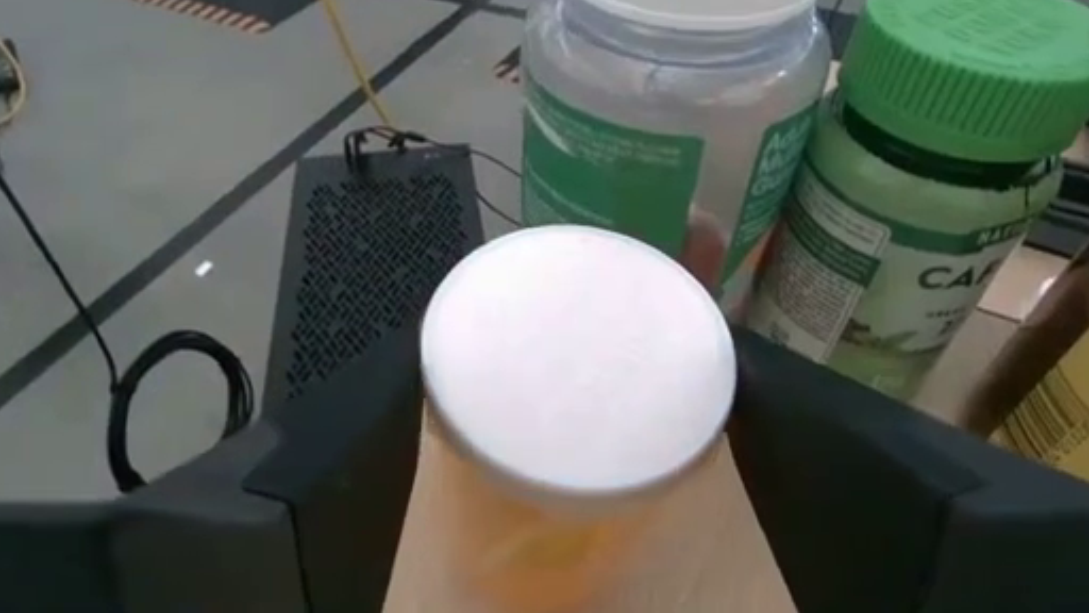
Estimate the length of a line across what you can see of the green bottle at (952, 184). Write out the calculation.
Physical size ≈ 4.6 cm
Endpoints: (820, 119), (1028, 222)
Size in the image = √((1028 − 820)² + (222 − 119)²) = 232 px
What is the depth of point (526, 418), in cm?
9.4
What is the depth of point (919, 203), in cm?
13.8
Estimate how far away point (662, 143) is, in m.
0.140
